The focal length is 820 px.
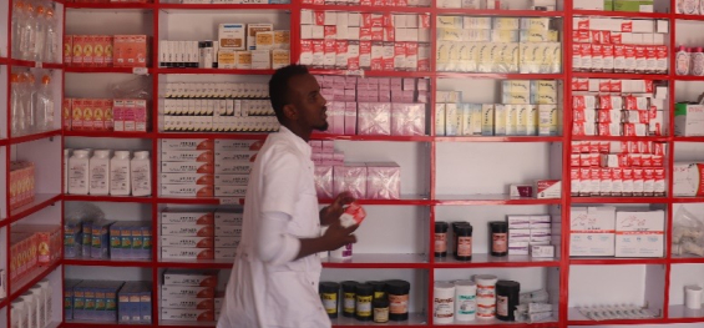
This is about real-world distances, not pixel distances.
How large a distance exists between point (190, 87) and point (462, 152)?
1684 mm

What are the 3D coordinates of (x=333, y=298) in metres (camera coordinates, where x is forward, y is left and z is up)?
(4.81, 0.11, -0.79)

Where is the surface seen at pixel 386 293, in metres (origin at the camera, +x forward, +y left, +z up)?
(4.82, -0.21, -0.76)

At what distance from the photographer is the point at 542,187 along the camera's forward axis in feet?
15.6

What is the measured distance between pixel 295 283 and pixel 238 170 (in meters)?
1.55

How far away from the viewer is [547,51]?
4.70 meters

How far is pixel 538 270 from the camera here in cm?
514

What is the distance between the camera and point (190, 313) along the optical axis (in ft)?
15.8

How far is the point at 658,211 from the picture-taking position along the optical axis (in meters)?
4.90

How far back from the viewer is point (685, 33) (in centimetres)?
505

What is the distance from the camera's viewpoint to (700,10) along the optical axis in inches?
188

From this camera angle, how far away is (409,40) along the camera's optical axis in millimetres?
4638

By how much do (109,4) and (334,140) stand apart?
1485mm

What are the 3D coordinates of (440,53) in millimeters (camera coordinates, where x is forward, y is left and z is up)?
(4658, -505, 633)

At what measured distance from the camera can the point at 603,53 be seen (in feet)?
15.6

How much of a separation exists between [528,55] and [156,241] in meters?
2.40

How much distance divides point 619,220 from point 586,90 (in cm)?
80

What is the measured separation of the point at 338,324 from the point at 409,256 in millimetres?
607
